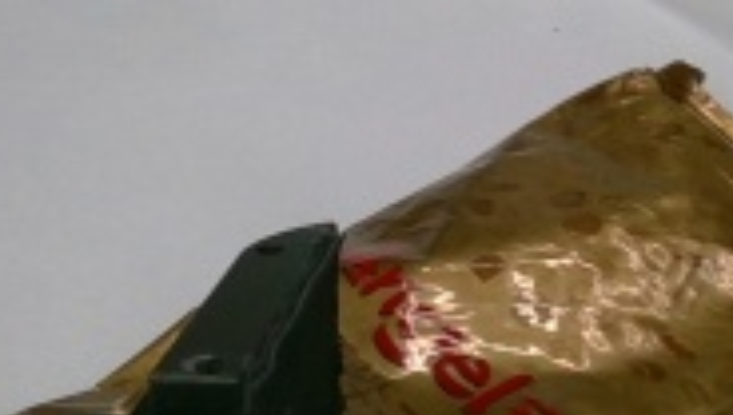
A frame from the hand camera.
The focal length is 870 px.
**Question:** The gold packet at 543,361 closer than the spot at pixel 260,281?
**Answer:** no

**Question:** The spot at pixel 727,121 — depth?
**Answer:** 162 millimeters

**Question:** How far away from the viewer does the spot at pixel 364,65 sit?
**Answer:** 217 millimeters

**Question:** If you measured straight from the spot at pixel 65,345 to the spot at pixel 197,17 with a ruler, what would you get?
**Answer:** 101 millimeters

